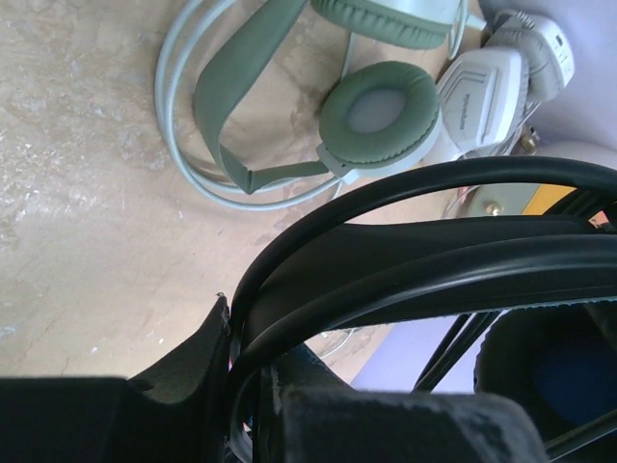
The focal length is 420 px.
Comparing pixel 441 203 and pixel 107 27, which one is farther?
pixel 441 203

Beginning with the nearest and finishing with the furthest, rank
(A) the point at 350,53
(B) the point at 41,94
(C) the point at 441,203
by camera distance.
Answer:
(B) the point at 41,94 < (A) the point at 350,53 < (C) the point at 441,203

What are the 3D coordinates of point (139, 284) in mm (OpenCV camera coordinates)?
(-151, 47, 357)

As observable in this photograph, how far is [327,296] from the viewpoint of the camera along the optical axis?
3.80 inches

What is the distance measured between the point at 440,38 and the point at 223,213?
22.4 cm

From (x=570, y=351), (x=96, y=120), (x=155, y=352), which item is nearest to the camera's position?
(x=570, y=351)

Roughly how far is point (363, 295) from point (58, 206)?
10.05 inches

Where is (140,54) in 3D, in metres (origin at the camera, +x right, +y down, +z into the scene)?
(-0.105, -0.111, 0.252)

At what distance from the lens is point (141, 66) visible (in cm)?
25.6

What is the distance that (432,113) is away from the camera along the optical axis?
12.99 inches

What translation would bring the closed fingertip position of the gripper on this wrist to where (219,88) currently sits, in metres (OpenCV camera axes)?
(-0.040, -0.121, 0.123)

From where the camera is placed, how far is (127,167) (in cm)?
28.8

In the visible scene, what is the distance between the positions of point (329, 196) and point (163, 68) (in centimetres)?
25.2

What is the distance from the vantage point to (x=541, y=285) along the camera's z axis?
0.348ft

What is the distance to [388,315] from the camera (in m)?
0.10

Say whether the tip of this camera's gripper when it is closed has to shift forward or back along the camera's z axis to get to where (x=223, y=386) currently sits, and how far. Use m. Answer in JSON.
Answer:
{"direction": "back", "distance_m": 0.048}

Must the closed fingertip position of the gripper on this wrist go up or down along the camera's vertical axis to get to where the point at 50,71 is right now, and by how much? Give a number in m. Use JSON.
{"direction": "up", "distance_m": 0.117}

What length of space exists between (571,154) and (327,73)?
0.54m

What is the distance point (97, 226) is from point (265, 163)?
154 mm

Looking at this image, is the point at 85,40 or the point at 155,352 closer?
the point at 85,40

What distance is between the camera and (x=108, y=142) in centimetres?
26.8

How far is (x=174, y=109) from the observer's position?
0.947 feet

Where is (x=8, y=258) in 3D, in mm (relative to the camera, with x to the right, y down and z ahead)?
(-204, 19, 264)

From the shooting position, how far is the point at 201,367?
85 millimetres

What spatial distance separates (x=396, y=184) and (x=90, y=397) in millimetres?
94

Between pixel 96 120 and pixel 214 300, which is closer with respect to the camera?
pixel 96 120

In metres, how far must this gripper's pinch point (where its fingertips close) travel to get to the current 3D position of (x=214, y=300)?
0.31
